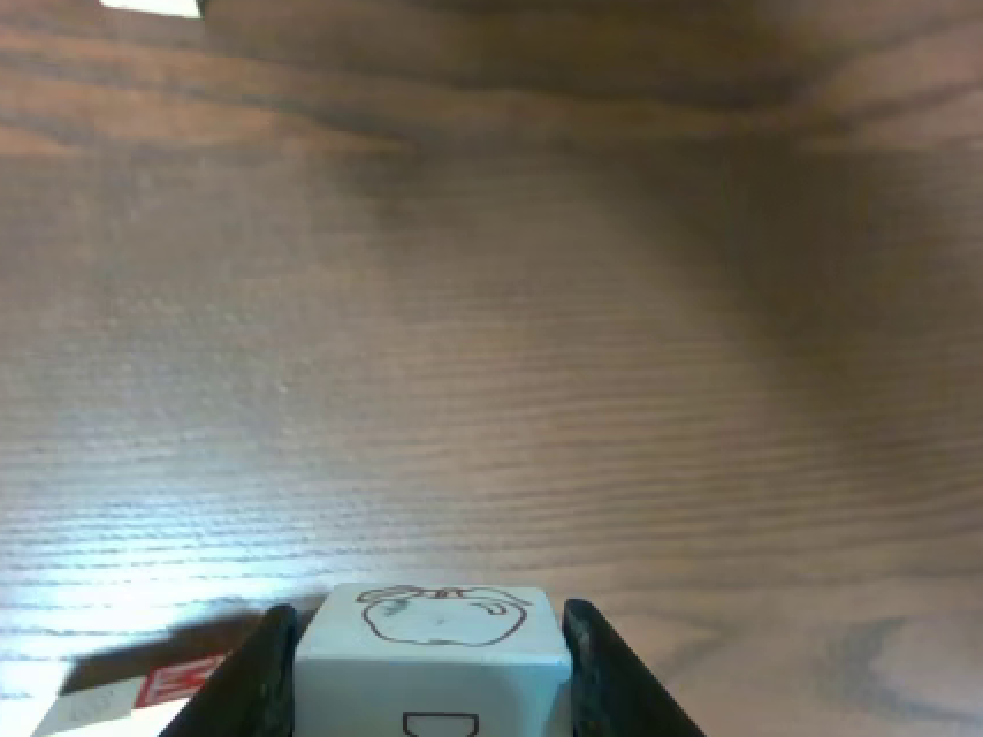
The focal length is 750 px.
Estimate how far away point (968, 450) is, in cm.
28.8
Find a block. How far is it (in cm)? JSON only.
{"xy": [433, 733], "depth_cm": 7.8}
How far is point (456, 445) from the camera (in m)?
0.259
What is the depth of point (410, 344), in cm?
25.4
